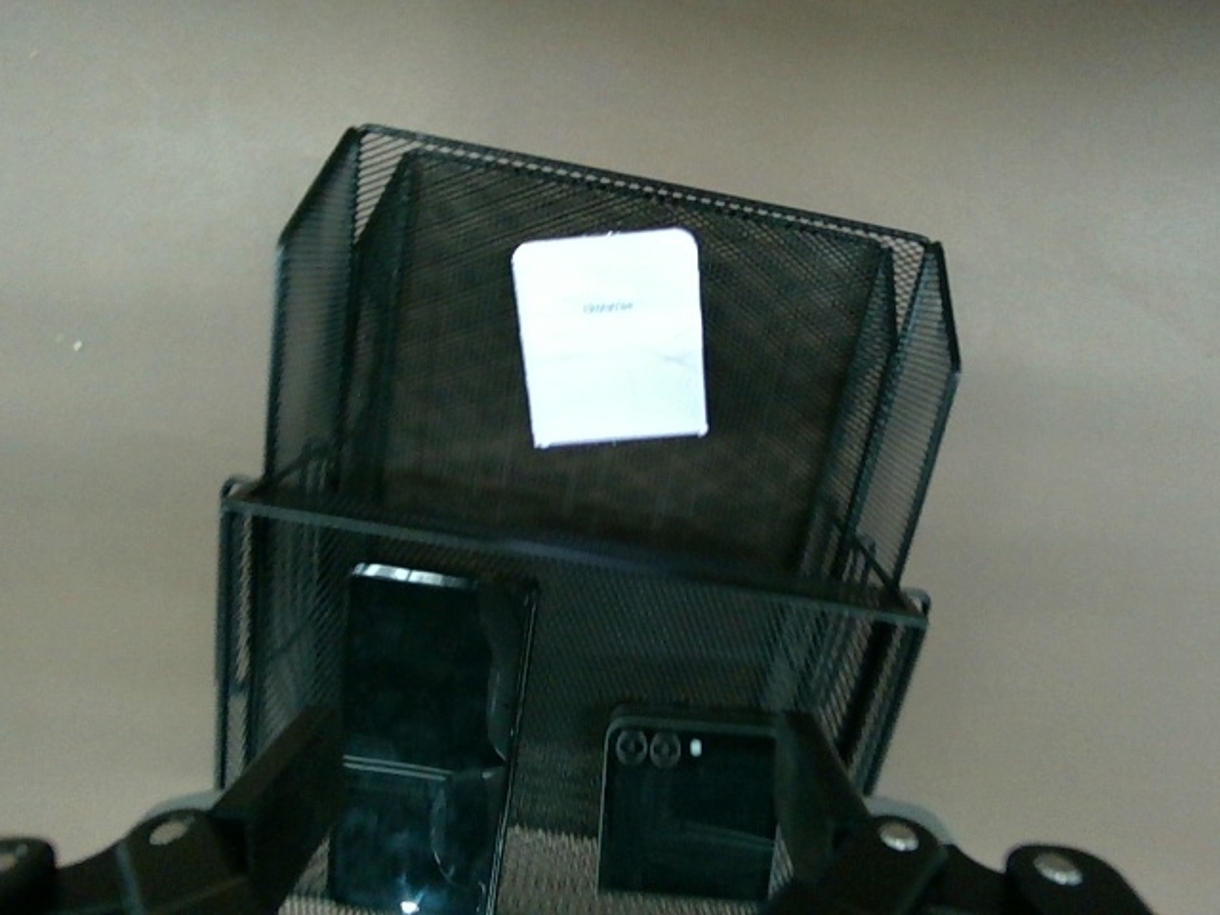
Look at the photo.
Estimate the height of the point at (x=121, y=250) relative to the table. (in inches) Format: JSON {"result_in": 0.0}
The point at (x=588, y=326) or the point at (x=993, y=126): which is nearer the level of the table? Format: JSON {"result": "point at (x=993, y=126)"}
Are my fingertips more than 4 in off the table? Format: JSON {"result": true}
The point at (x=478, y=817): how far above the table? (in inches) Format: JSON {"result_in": 5.2}
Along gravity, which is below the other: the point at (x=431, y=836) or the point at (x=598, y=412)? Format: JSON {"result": "point at (x=598, y=412)"}
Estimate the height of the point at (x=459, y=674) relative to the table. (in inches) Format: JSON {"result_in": 5.0}
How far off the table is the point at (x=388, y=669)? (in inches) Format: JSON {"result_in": 5.0}
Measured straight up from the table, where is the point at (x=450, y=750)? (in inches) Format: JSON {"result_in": 5.1}
